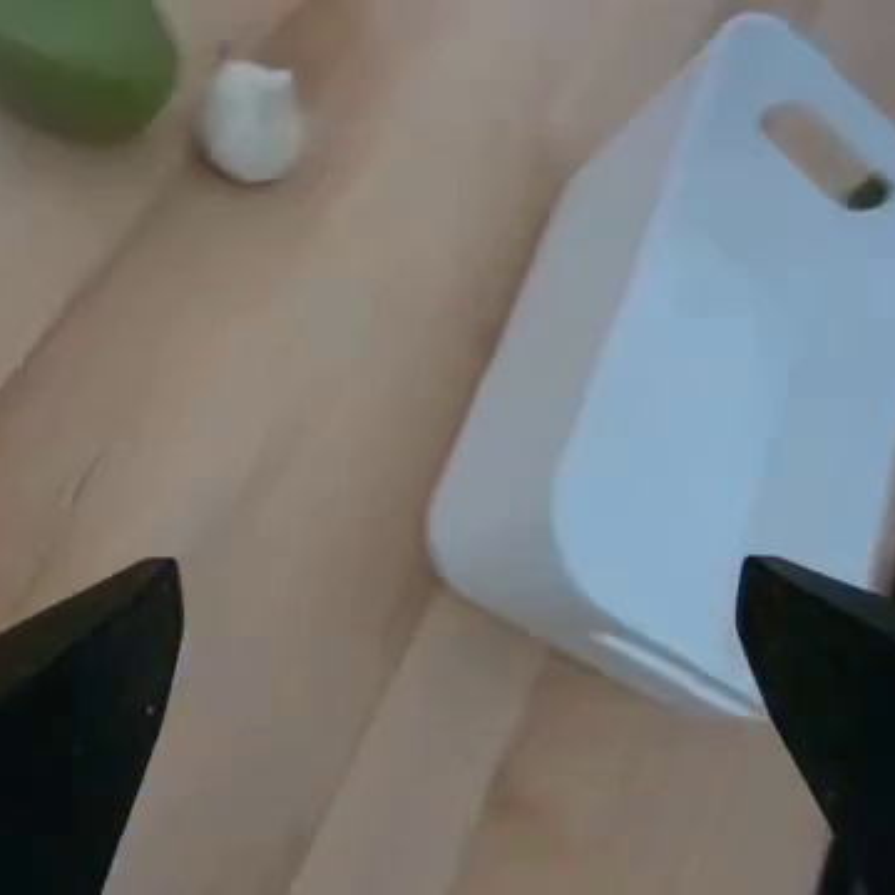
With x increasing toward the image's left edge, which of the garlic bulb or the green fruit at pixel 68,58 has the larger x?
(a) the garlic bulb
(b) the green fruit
b
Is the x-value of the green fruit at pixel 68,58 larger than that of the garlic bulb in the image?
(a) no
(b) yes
a
